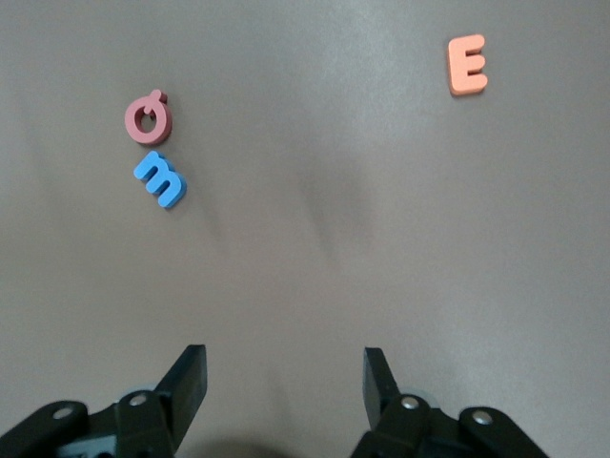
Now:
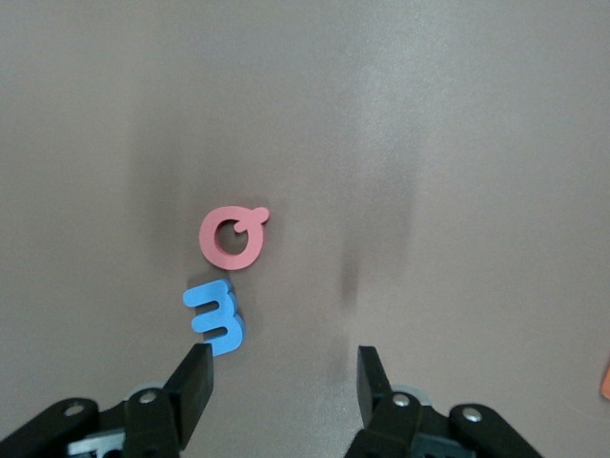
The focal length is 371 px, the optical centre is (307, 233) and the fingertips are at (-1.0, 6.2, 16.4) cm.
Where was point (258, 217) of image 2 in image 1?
[155, 97]
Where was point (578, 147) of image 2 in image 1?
out of view
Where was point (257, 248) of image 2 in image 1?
[164, 120]
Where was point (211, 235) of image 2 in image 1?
[132, 123]
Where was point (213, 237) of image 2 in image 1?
[135, 123]
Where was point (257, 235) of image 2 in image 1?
[160, 110]
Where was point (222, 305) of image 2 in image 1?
[159, 167]
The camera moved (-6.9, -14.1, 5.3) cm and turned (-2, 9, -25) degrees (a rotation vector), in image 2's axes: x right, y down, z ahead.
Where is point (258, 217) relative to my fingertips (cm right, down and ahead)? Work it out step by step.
Same point in image 1: (155, 97)
Lens distortion: small
Corrected for the turn = (155, 97) rotated by (2, -9, 25) degrees = (164, 3)
Shift in y = 3 - 217 = -214 px
Pixels from centre = 3 - 233 = -230 px
Depth = (focal length * move down - pixels from centre * move ahead) / shift = (371 * (-14.1) - (-230) * 5.3) / (-214) = (-5231.1 - (-1219)) / (-214) = -4012.1 / (-214) = 18.7 cm
Right of the camera = (x - centre x) * depth / focal length = (258 - 307) * 18.7 / 371 = -2.5 cm
Down from the camera = (y - centre y) * depth / focal length = (217 - 233) * 18.7 / 371 = -0.8 cm
From the fingertips = (right, down, depth) - fingertips = (-2.5, -0.8, 18.7) - (-1.0, 6.2, 16.4) = (-1.5, -7.0, 2.3) cm
Is that point where the fingertips would close? no
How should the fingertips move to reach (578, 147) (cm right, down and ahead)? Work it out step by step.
Same point in image 1: out of view, so can't triangulate
Depth: about 18.5 cm
Right of the camera: about 13.7 cm
Down from the camera: about -4.3 cm
From the fingertips = (right, down, depth) - fingertips = (13.7, -4.3, 18.5) - (-1.0, 6.2, 16.4) = (14.7, -10.5, 2.1) cm
Is that point where the fingertips would close? no
